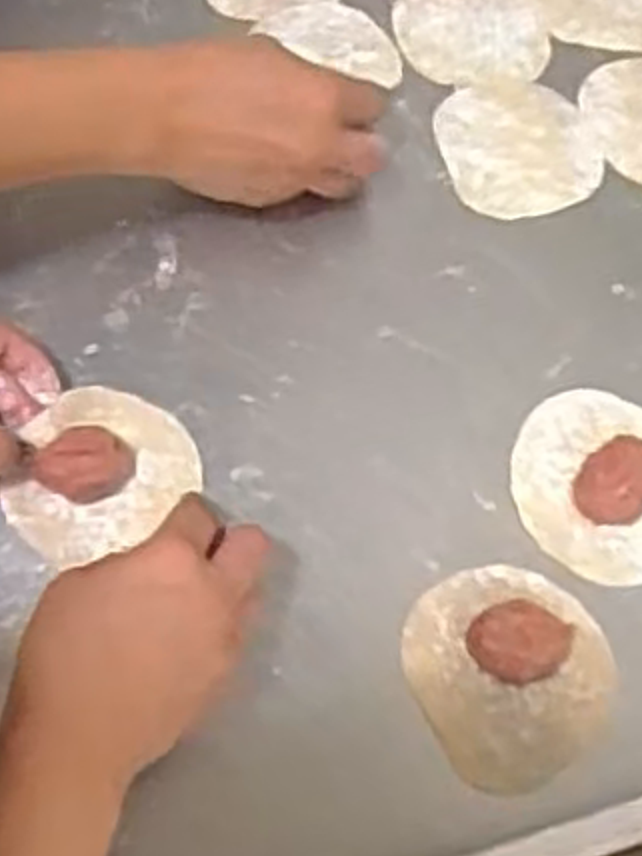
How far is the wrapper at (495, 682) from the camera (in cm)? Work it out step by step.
Opposite edges: (451, 575), (567, 770)
Actual span ≈ 9.1 cm
Span in pixels = sqrt((567 - 451)^2 + (770 - 575)^2) = 227 px
Focal length ≈ 1290 px
Distance = focal length * actual span / span in pixels = 1290 * 9.1 / 227 = 51.7 cm
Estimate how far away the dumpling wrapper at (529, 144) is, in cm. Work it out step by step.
Opposite edges: (438, 151), (603, 152)
Actual span ≈ 8.4 cm
Span in pixels = sqrt((603 - 438)^2 + (152 - 151)^2) = 165 px
Distance = focal length * actual span / span in pixels = 1290 * 8.4 / 165 = 65.7 cm
